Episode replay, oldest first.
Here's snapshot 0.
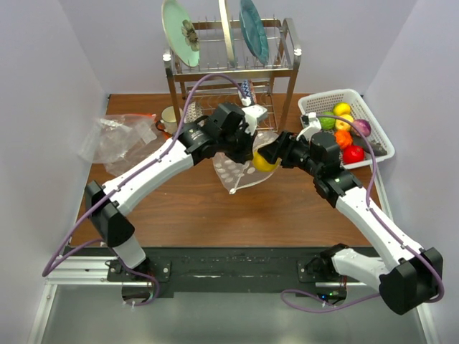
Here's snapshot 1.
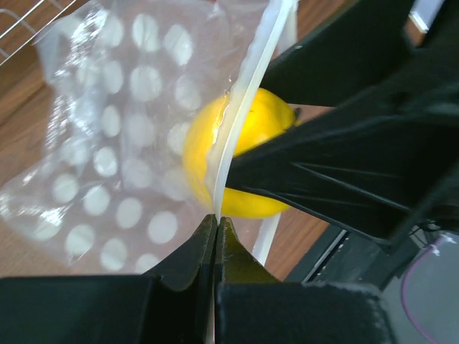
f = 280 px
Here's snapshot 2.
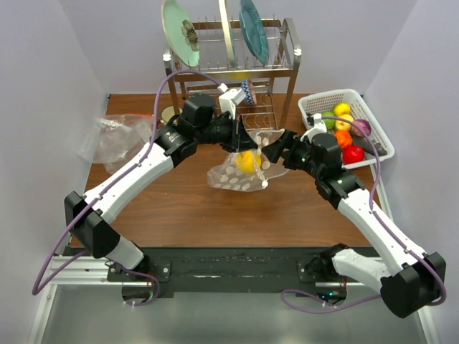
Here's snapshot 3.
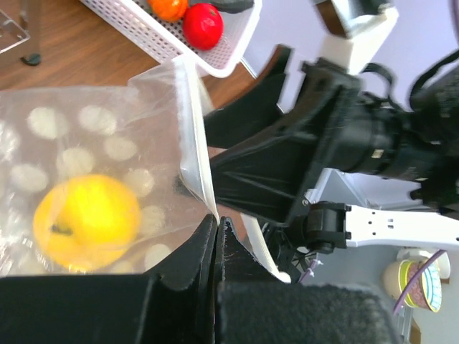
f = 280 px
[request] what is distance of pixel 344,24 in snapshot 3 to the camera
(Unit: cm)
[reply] 16.2 centimeters.
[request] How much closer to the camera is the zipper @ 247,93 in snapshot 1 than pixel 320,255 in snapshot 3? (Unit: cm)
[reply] 51.5 centimeters.
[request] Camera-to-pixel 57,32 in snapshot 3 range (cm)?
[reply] 40.9 centimeters.
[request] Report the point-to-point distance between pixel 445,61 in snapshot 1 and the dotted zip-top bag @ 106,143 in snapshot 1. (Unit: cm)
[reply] 30.2 centimeters.
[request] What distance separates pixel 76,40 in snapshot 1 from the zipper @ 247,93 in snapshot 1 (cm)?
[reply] 28.2 centimeters.
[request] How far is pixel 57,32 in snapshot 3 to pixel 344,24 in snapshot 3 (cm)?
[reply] 42.7 centimeters.
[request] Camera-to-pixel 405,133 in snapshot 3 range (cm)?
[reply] 19.9 centimeters.
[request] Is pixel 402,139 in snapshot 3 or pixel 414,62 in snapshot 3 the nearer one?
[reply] Pixel 402,139 in snapshot 3.
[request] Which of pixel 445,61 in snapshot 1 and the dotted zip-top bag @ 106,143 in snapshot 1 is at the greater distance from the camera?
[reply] The dotted zip-top bag @ 106,143 in snapshot 1.
